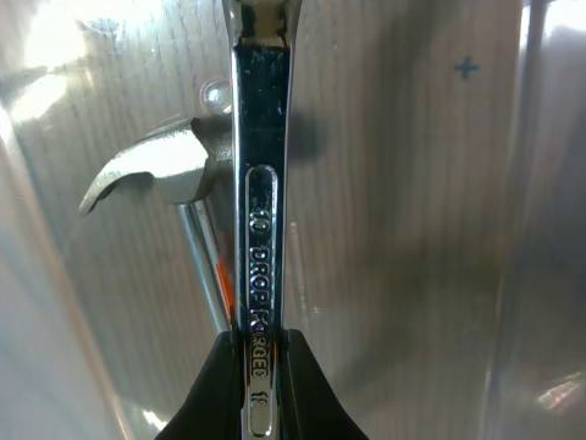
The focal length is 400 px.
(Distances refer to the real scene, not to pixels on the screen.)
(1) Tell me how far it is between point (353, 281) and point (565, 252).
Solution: 6.5 centimeters
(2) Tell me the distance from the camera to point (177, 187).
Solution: 11.6 centimeters
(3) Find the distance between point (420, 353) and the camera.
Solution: 15.3 centimeters
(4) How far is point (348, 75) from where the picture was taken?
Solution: 11.3 centimeters
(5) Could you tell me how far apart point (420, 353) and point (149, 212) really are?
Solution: 11.3 centimeters
